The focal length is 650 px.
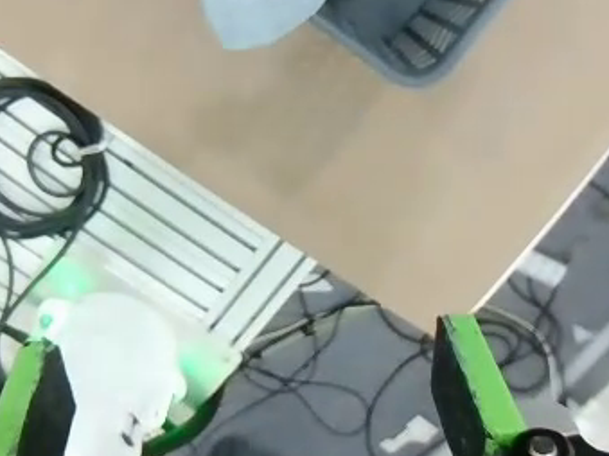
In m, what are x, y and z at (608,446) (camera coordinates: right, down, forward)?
(0.730, 0.533, 1.405)

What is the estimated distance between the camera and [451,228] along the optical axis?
0.51 metres

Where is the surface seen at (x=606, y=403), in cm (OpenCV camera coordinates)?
(76.0, 45.0, 149.7)

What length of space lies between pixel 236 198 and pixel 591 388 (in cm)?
140.3

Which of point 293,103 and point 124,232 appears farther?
point 124,232

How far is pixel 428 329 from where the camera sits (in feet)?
1.80

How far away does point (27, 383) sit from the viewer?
0.383ft

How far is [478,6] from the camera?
0.34m

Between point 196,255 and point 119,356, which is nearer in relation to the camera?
point 119,356

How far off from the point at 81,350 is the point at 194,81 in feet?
0.96

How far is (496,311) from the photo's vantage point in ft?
5.00

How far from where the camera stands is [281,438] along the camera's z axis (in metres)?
1.71

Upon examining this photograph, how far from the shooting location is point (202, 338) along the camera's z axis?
705 mm

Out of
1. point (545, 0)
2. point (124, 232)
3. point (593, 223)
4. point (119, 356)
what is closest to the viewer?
point (545, 0)

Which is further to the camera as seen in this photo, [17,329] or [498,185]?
[17,329]

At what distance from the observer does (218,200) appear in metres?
0.65

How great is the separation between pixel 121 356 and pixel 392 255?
28.4cm

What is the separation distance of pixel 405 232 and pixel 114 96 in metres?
0.25

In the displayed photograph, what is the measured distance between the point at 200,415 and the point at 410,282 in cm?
33.4

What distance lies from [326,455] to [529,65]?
147.6 centimetres

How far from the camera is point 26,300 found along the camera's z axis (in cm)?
68.8

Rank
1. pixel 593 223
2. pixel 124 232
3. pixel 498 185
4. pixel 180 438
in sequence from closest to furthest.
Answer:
pixel 498 185, pixel 124 232, pixel 180 438, pixel 593 223

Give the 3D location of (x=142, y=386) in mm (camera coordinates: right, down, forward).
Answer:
(-155, 156, 612)
